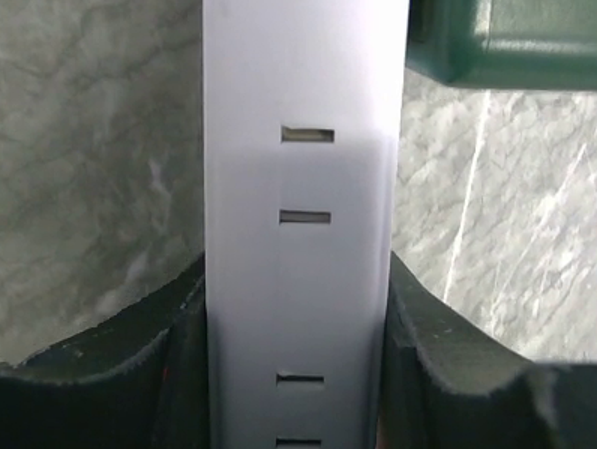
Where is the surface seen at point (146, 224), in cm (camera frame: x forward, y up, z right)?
(15.3, 0.0, -3.9)

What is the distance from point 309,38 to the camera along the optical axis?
83 millimetres

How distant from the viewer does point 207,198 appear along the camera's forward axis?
9.3cm

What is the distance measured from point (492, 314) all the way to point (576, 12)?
0.205 meters

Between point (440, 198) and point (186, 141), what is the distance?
0.107 metres

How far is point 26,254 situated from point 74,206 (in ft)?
0.049

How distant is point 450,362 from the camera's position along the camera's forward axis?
0.075 meters

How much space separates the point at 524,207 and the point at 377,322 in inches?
7.09

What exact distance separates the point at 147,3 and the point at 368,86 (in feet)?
0.245

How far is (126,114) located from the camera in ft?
0.463

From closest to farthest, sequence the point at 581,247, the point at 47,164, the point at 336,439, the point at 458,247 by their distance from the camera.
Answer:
the point at 336,439
the point at 47,164
the point at 458,247
the point at 581,247

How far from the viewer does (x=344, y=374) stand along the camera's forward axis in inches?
4.05

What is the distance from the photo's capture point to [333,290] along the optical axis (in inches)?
3.84

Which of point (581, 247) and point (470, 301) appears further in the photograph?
point (581, 247)

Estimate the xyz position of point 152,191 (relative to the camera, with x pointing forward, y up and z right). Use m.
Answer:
(0.151, 0.009, -0.037)

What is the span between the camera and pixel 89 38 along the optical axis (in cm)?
13.1

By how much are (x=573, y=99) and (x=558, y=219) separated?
5.8 cm

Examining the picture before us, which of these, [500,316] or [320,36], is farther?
[500,316]

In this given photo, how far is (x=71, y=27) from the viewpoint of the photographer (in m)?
0.128

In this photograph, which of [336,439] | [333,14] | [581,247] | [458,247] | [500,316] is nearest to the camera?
[333,14]

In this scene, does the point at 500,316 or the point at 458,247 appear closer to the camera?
the point at 458,247

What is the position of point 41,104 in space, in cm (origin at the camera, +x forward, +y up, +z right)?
(12.9, 2.6, -5.6)

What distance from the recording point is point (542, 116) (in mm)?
243
